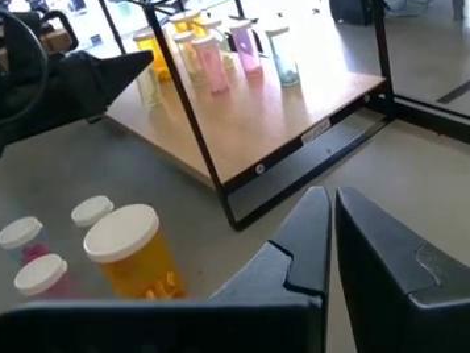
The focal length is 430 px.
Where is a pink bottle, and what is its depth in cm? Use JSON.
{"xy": [206, 45], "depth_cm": 47.2}
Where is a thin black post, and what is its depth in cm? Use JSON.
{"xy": [188, 112], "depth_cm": 30.5}
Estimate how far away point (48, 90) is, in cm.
40.0
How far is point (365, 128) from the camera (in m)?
0.432
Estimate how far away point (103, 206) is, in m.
0.303
